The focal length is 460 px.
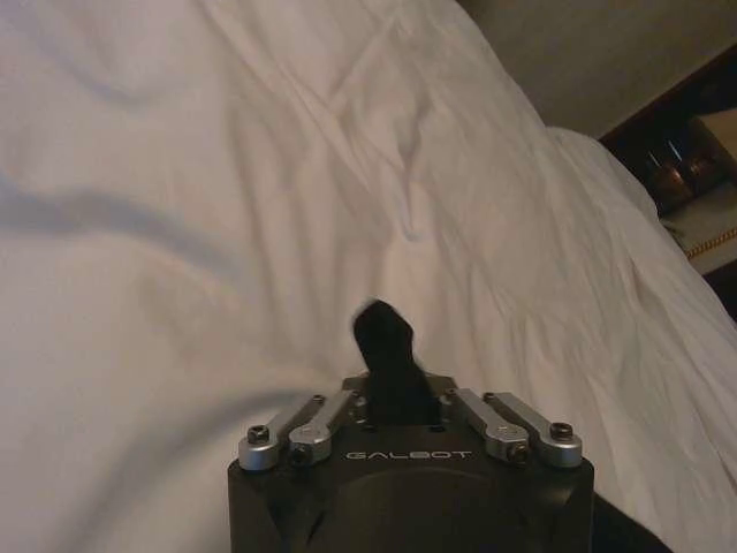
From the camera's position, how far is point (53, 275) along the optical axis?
0.478 feet

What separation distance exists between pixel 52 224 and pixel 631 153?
3.699m

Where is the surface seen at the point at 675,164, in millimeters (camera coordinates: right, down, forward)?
(1523, -596, 2249)

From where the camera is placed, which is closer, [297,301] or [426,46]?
[297,301]

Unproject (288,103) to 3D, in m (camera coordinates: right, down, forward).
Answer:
(-0.052, -0.115, 0.289)

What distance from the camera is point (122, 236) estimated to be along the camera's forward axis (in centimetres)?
16.5

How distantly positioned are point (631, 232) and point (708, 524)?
31.16 inches

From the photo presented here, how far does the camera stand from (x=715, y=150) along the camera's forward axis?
2.089 m

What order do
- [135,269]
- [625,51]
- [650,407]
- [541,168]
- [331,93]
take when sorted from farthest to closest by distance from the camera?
[625,51], [541,168], [650,407], [331,93], [135,269]

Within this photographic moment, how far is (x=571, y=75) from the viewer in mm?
3183

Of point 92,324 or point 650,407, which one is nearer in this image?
point 92,324

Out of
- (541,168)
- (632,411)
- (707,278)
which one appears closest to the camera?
(632,411)

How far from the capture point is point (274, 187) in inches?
9.14

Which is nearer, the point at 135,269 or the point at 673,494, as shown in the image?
the point at 135,269

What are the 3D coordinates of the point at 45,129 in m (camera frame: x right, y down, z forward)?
(-0.125, -0.059, 0.173)

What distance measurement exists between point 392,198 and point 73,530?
0.894ft

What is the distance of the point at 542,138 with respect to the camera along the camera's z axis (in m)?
1.024

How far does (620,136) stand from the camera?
328.6 cm

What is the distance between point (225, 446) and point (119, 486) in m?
0.034

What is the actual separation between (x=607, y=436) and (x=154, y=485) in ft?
1.392

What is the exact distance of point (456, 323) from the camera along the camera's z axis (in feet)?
1.009

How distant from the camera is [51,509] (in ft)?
0.379

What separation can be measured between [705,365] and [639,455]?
0.486 meters
